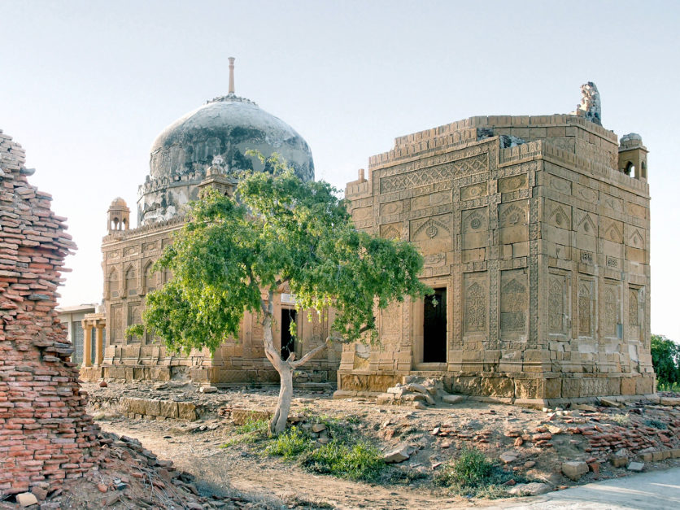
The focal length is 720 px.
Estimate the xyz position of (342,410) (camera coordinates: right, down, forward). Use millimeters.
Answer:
(55, 2989, 13828)

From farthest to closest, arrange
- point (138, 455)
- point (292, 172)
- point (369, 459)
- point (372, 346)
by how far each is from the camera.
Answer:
1. point (372, 346)
2. point (292, 172)
3. point (369, 459)
4. point (138, 455)

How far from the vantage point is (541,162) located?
543 inches

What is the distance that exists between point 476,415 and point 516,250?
3.38m

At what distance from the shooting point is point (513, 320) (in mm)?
13859

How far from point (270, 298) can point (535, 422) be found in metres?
5.08

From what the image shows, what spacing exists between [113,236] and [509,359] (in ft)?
52.5

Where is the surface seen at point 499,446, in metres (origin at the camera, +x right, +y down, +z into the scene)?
(2.45, 2.96, 11.07)

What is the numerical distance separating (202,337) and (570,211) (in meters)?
7.60

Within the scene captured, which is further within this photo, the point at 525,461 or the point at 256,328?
the point at 256,328

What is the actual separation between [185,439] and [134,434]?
74.1 inches

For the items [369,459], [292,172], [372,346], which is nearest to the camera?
[369,459]

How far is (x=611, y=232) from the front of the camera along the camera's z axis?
15.5m

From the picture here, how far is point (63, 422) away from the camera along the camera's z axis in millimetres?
7645

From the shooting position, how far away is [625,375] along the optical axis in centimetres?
1513

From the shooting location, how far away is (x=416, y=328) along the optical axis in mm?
15375

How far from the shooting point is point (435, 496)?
10.1 metres

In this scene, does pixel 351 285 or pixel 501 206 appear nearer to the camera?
pixel 351 285

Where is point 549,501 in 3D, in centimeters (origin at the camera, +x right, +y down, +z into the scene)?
(266, 313, 913)

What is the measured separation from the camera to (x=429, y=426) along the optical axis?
12.1 metres

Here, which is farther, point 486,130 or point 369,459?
point 486,130

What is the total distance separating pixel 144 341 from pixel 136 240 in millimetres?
3436

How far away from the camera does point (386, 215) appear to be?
16.2m
